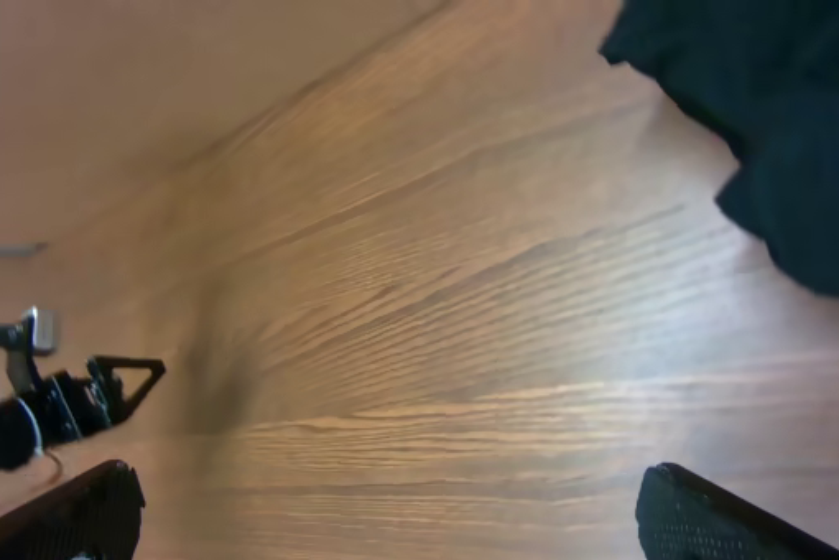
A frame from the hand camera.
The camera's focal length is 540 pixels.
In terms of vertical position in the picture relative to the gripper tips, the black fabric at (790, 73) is further up.
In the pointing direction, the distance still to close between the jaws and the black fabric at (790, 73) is 163 millimeters.
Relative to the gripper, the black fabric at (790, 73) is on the right.
